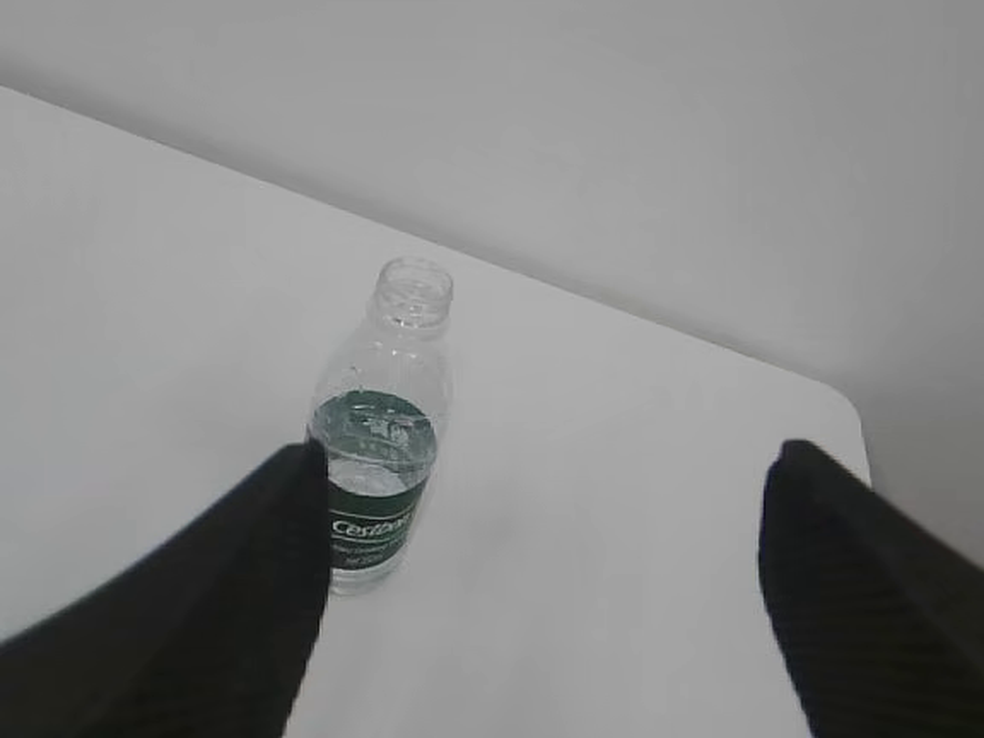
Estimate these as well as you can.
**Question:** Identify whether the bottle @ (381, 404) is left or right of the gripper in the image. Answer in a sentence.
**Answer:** Relative to the end effector, the bottle @ (381, 404) falls on the left.

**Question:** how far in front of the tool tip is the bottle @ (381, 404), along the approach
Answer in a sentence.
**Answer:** Depth-wise, along the approach, the bottle @ (381, 404) lies in front of the fingers by 0.195m.

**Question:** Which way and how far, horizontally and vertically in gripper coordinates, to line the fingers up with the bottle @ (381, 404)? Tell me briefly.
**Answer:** Move the gripper 0.062m to the left and 0.108m down.

